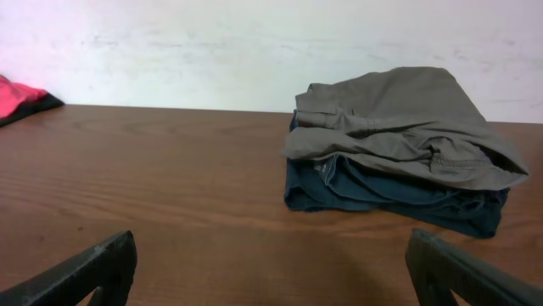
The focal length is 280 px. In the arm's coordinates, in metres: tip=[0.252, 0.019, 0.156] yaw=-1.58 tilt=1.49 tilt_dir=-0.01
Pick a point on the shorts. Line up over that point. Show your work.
Shorts: at (399, 119)
Going straight down, the gripper lands: below the image
Error right in the image ≈ 0.152 m
Error up in the image ≈ 0.236 m
Image right, in the arm's axes = (cos(yaw), sin(yaw)) = (cos(-1.58), sin(-1.58)) = (-0.009, -1.000)
Image up, in the arm's axes = (-sin(yaw), cos(yaw)) = (1.000, -0.009)
Move = error right * image right + error up * image up = 0.152 * (-0.009, -1.000) + 0.236 * (1.000, -0.009) = (0.235, -0.154) m
New position = tip + move = (0.252, 0.019) + (0.235, -0.154) = (0.487, -0.135) m
Length of the move = sqrt(0.235^2 + (-0.154)^2) = 0.281 m
Already lined up (within 0.02 m)? 0.281 >= 0.02, so no
